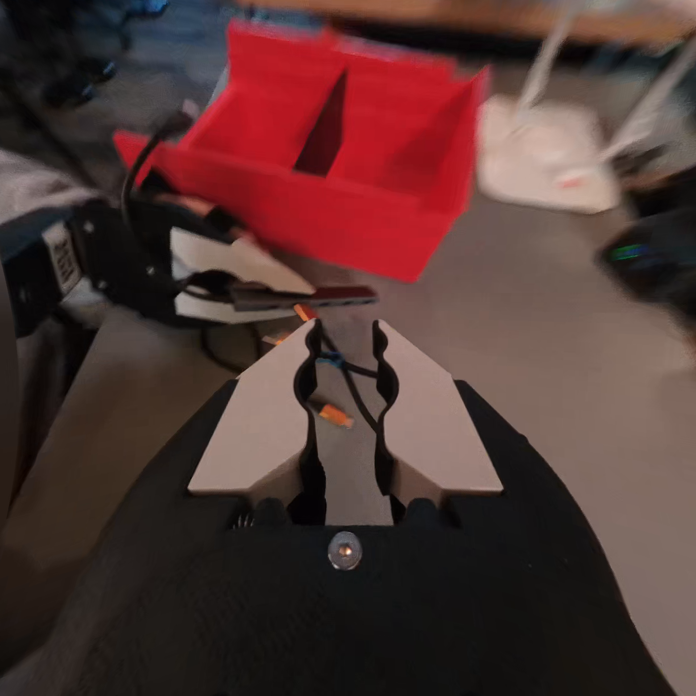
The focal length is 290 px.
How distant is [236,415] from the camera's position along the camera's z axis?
82 mm

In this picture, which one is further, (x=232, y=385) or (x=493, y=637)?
(x=232, y=385)

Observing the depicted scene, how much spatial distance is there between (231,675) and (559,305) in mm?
372

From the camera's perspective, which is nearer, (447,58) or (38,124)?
(447,58)

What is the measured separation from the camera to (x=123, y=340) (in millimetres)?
267

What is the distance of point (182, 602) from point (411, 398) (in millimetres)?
66

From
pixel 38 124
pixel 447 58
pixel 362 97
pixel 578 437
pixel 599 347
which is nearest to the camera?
pixel 578 437

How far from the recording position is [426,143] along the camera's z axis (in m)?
0.36

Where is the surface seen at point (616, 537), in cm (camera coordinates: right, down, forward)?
(20.4, 14.4, 22.1)

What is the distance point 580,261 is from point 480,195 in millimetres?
142

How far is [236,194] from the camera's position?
25.0 cm

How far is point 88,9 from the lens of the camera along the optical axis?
6.300 ft

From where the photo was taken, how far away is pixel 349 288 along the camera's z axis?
0.25m

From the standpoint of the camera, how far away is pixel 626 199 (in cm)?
39.3

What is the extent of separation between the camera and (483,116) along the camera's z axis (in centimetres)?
44.1

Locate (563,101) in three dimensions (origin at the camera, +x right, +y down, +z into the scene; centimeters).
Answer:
(35.2, -40.3, 47.7)

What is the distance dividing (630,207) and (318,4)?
1.862 ft

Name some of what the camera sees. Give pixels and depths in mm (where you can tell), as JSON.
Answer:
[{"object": "hub", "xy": [346, 295], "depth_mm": 240}, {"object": "plugged orange connector", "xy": [305, 310]}, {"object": "red divided bin", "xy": [320, 169]}, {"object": "green light", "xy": [622, 253], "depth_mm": 313}]
